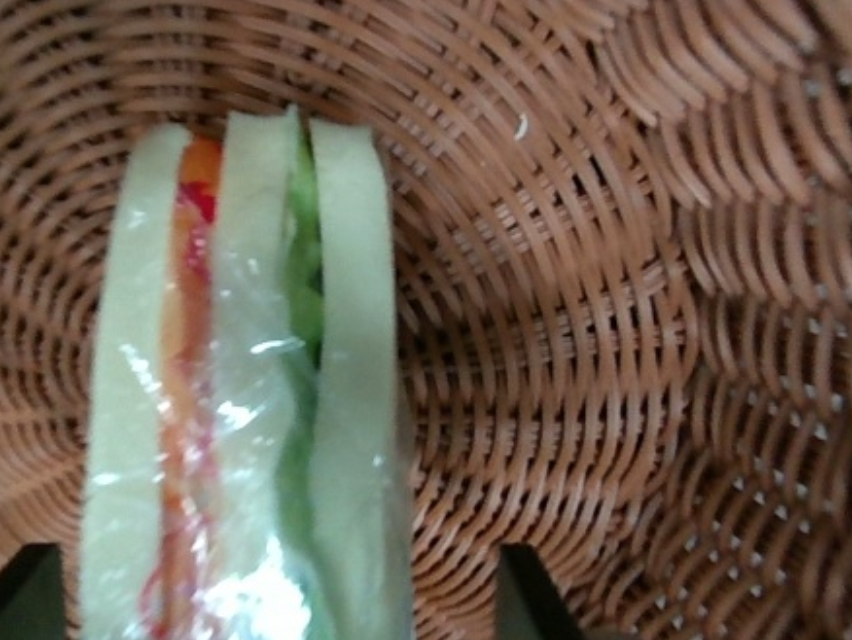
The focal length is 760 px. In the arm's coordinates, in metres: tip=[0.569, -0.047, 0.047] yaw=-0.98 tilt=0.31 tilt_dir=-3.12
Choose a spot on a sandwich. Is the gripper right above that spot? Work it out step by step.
Sandwich: at (244, 500)
Spot straight below the gripper: (313, 472)
Gap right in the picture ~ 0.003 m
Gap up in the picture ~ 0.042 m, ignoring height (the point only appears below the landing spot because of the viewpoint)
Picture right, in the arm's axes = (cos(yaw), sin(yaw)) = (cos(-0.98), sin(-0.98)) = (0.557, -0.830)
Picture up, in the arm's axes = (-sin(yaw), cos(yaw)) = (0.830, 0.557)
Move = gap right * picture right + gap up * picture up = 0.003 * (0.557, -0.830) + 0.042 * (0.830, 0.557) = (0.037, 0.021) m
Target = tip + move = (0.569, -0.047) + (0.037, 0.021) = (0.606, -0.026) m
Length of the move = sqrt(0.037**2 + 0.021**2) = 0.043 m
Lined up (within 0.02 m)? 0.043 >= 0.02, so no
